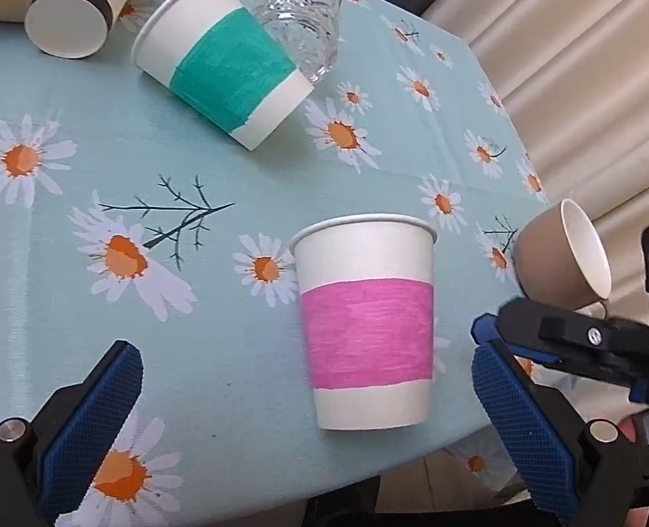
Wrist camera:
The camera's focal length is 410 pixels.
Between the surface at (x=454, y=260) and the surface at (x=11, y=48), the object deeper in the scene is the surface at (x=454, y=260).
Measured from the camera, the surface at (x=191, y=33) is 0.18 meters away.
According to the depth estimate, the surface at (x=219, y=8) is 0.18 meters from the camera.
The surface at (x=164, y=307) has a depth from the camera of 0.18 meters.
